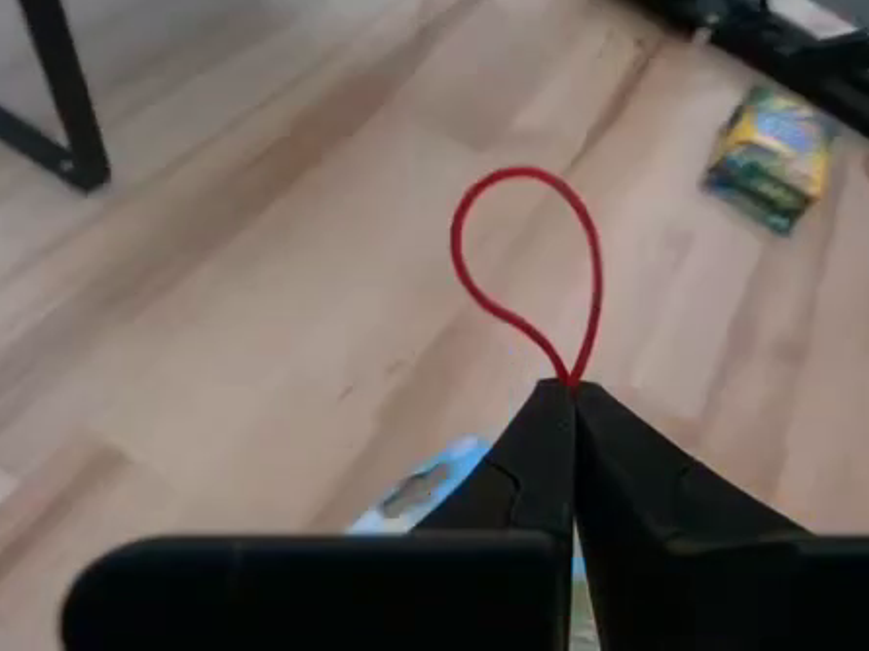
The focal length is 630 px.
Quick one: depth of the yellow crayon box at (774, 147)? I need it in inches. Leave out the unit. 17.3
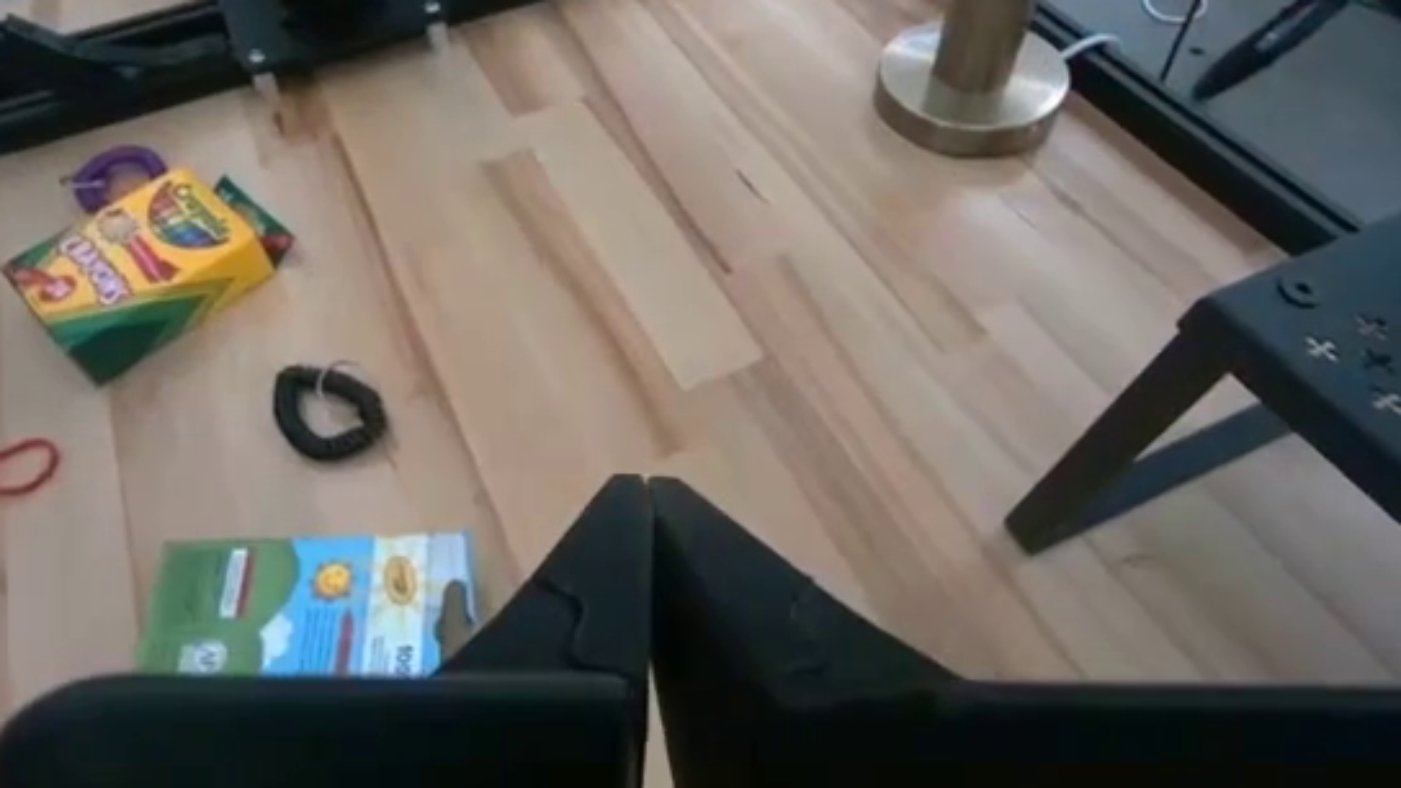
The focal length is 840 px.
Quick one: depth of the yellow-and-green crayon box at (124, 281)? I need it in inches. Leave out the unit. 14.7
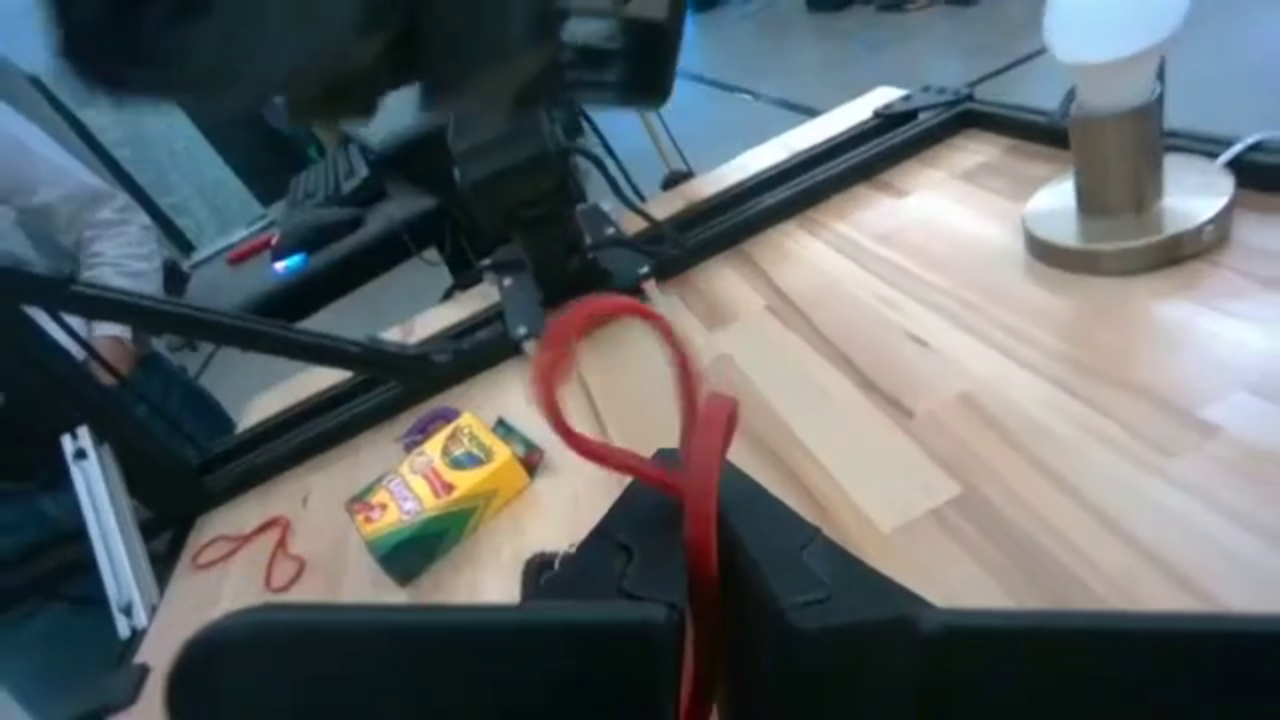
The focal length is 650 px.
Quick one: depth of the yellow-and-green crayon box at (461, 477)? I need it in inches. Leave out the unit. 15.1
